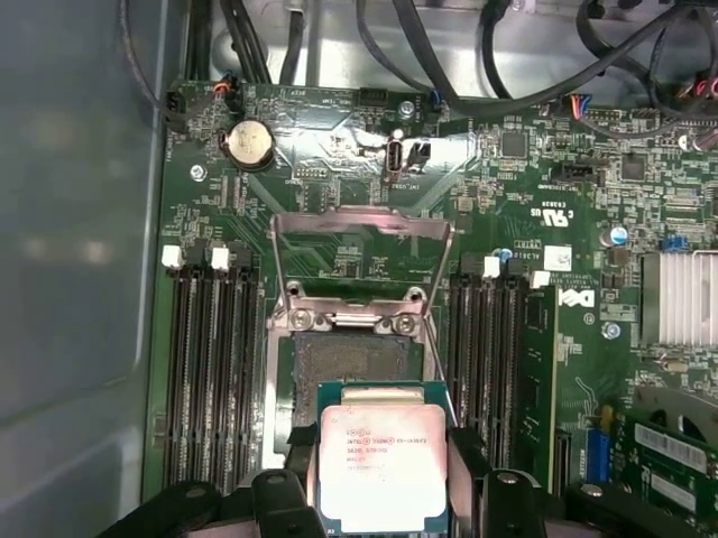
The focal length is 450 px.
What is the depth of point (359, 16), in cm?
21.8
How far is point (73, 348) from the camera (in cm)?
14.8
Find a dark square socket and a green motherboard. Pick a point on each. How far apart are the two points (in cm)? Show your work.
Dark square socket: pixel (342, 363), depth ≈ 20.0 cm
Green motherboard: pixel (539, 337), depth ≈ 18.6 cm
Difference in the image plane ≈ 8.4 cm
Depth difference = 20.0 - 18.6 = 1.4 cm
Straight-line distance = sqrt(difference in the image plane^2 + depth difference^2) = sqrt(8.4^2 + 1.4^2) = 8.5 cm
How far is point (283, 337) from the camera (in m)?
0.20
